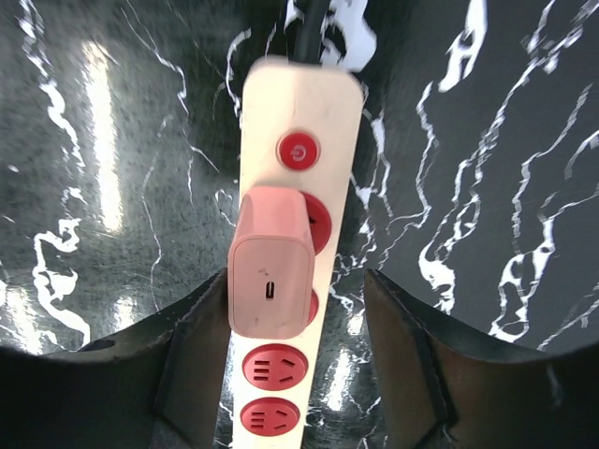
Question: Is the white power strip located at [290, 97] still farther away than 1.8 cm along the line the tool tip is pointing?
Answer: yep

